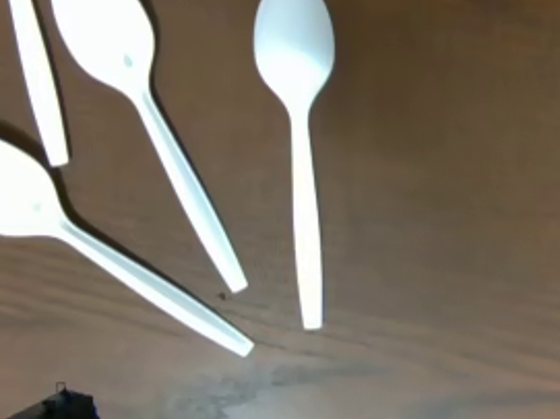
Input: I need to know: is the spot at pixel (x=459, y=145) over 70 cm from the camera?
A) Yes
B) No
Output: B
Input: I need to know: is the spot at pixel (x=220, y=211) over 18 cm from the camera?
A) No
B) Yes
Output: B
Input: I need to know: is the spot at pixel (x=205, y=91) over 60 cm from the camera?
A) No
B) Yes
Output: A
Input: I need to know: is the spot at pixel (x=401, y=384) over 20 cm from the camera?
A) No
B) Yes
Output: B
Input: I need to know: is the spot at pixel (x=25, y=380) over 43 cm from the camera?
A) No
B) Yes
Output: A
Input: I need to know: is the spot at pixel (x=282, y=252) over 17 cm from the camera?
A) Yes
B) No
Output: A
